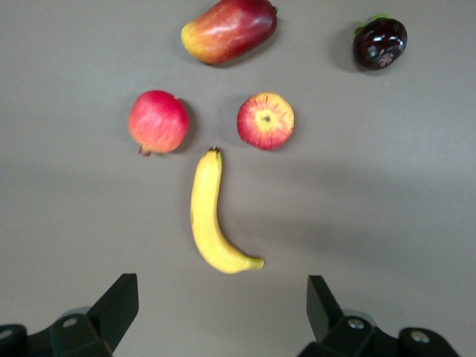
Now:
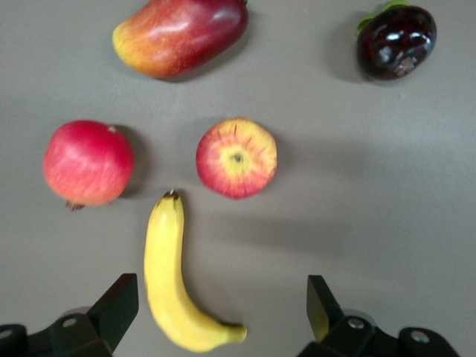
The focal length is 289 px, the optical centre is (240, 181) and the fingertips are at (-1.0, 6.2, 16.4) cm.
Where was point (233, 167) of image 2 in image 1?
[264, 125]
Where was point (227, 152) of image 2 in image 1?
[260, 114]
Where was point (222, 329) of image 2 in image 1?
[245, 258]
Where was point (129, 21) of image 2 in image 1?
[195, 22]
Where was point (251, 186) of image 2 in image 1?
[275, 139]
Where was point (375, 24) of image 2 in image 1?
[366, 30]
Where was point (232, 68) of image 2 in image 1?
[262, 58]
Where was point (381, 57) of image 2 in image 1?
[369, 53]
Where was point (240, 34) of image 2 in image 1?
[271, 34]
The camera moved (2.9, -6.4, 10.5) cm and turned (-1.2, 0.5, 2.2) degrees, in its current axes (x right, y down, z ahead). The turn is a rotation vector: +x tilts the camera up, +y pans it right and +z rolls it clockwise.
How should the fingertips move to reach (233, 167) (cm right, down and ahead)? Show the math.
In image 1: (264, 125)
Lens distortion: small
With the camera's turn undone = (264, 125) rotated by (1.2, -0.5, -2.2) degrees = (259, 118)
Disparity in y = 118 - 167 = -49 px
Pixels from centre = 118 - 181 = -63 px
Depth = (focal length * move down - pixels from centre * move ahead) / disparity = (289 * (-6.4) - (-63) * 10.5) / (-49) = (-1849.6 - (-661.5)) / (-49) = -1188.1 / (-49) = 24.2 cm
Right of the camera = (x - centre x) * depth / focal length = (233 - 240) * 24.2 / 289 = -0.6 cm
Down from the camera = (y - centre y) * depth / focal length = (167 - 181) * 24.2 / 289 = -1.2 cm
From the fingertips = (right, down, depth) - fingertips = (-0.6, -1.2, 24.2) - (-1.0, 6.2, 16.4) = (0.4, -7.4, 7.8) cm
Between the fingers? no
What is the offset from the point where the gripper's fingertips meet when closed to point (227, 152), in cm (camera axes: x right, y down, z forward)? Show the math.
In image 1: (260, 114)
Lens distortion: small
With the camera's turn undone = (260, 114) rotated by (1.2, -0.5, -2.2) degrees = (255, 107)
Disparity in y = 107 - 152 = -45 px
Pixels from centre = 107 - 181 = -74 px
Depth = (focal length * move down - pixels from centre * move ahead) / disparity = (289 * (-6.4) - (-74) * 10.5) / (-45) = (-1849.6 - (-777)) / (-45) = -1072.6 / (-45) = 23.8 cm
Right of the camera = (x - centre x) * depth / focal length = (227 - 240) * 23.8 / 289 = -1.1 cm
Down from the camera = (y - centre y) * depth / focal length = (152 - 181) * 23.8 / 289 = -2.4 cm
From the fingertips = (right, down, depth) - fingertips = (-1.1, -2.4, 23.8) - (-1.0, 6.2, 16.4) = (-0.1, -8.6, 7.4) cm
Between the fingers? no
